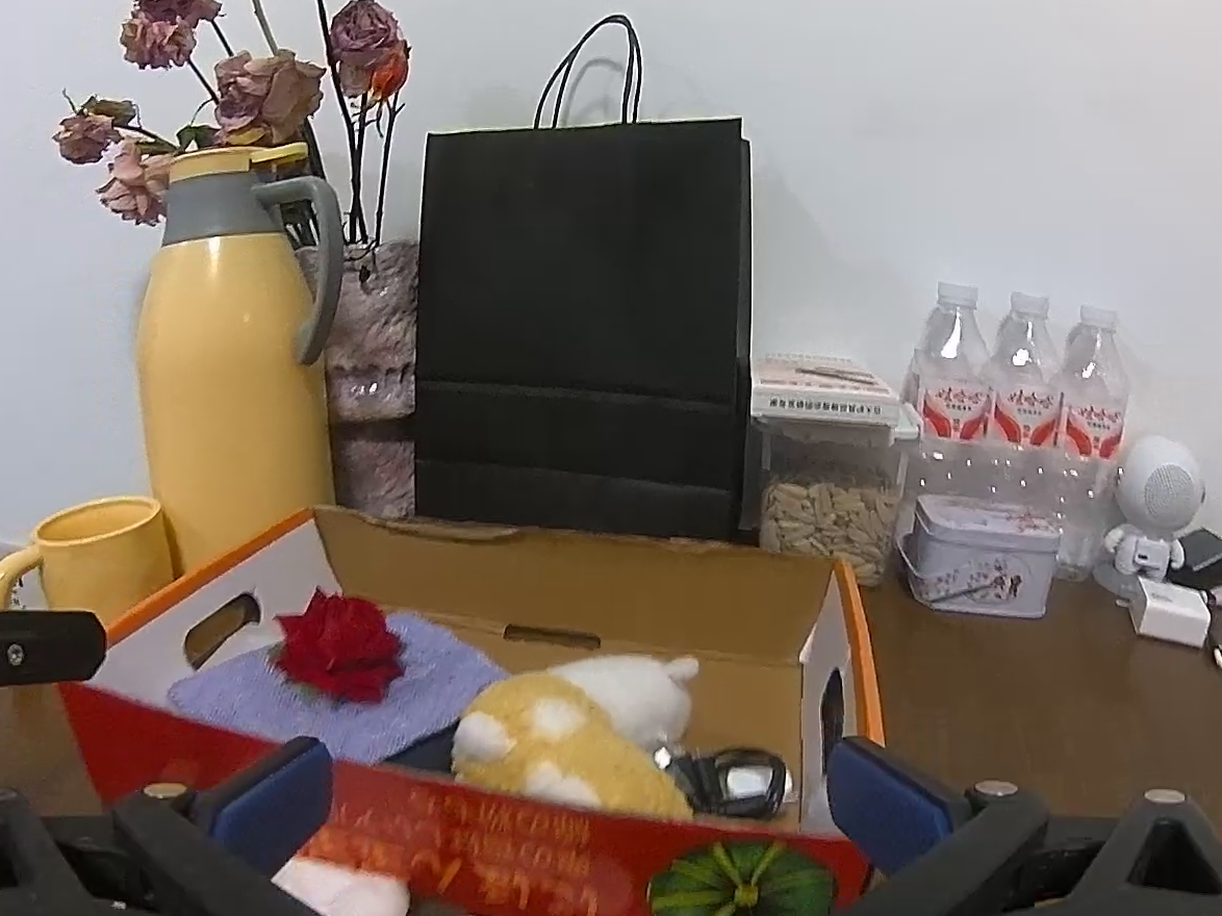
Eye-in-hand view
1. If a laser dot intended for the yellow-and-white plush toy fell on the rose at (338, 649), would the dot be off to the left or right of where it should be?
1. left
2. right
1
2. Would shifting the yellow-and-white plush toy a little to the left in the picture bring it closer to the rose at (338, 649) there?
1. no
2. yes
2
